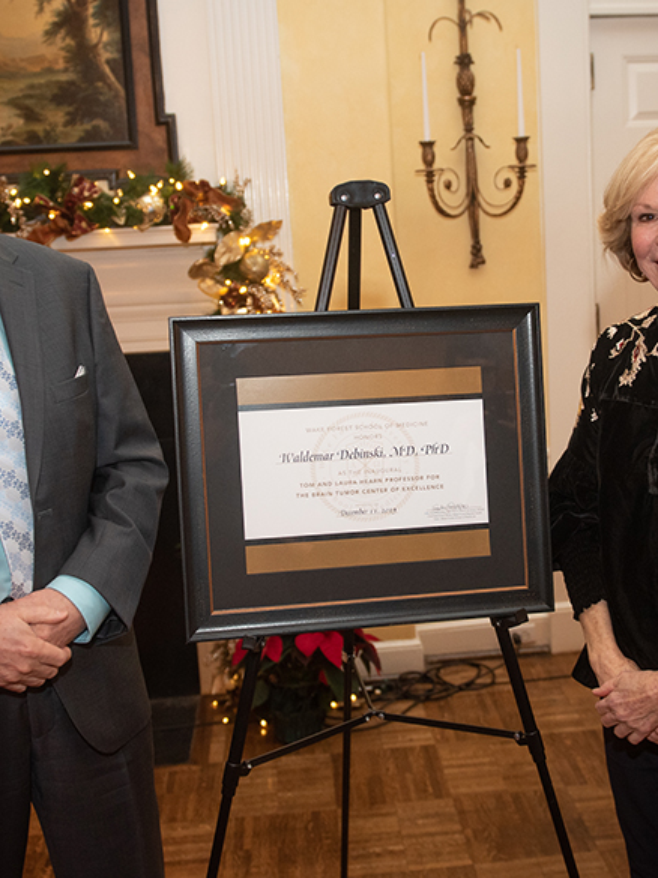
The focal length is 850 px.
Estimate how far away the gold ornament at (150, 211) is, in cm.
268.4
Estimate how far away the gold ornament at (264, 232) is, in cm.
263.9
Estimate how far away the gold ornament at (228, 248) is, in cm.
261.3
